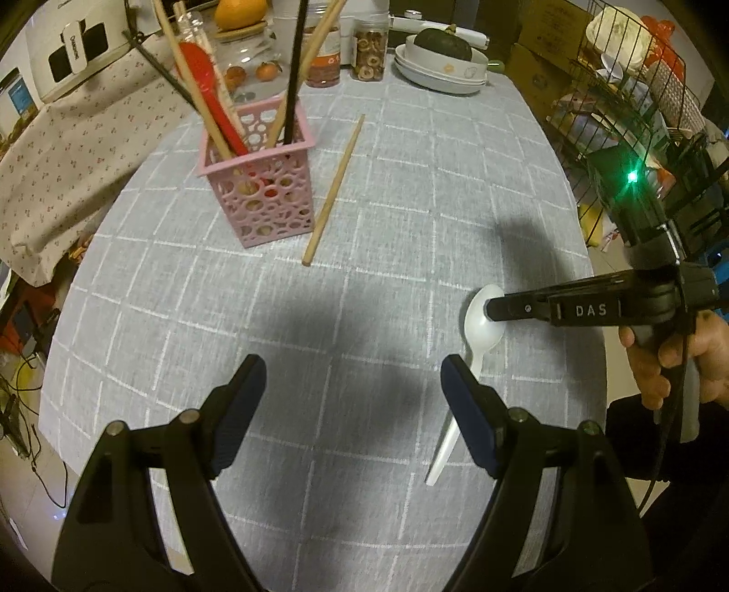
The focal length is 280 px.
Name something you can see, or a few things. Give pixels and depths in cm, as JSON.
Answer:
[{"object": "grey checked tablecloth", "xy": [365, 296], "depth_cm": 21.6}, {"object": "red utensil", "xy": [210, 91], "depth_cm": 14.0}, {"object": "pink perforated holder", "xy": [262, 196], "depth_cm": 18.3}, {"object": "white plastic spoon", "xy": [479, 333], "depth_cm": 19.8}, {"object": "loose wooden chopstick", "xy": [335, 189], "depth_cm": 25.7}]

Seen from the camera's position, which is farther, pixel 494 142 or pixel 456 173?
pixel 494 142

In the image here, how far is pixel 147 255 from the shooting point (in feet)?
0.74

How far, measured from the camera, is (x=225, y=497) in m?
0.14

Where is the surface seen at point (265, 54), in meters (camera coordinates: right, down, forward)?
(-0.134, -0.358, 0.305)

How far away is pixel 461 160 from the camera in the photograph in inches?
11.46

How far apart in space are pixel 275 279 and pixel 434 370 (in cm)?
14.1

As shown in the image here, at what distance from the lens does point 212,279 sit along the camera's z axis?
0.22 m

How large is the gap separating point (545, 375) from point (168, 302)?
331 mm

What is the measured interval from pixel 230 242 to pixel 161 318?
93 mm

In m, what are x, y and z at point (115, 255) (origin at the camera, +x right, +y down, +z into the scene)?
(-0.257, -0.034, 0.223)

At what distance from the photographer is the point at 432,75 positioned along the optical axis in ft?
1.10

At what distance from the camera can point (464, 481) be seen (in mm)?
156

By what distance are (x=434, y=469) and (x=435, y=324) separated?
110 mm

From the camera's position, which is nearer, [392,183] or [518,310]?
[518,310]

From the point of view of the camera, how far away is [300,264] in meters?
0.23

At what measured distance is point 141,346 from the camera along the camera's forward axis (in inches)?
7.40

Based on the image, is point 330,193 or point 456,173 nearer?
point 330,193
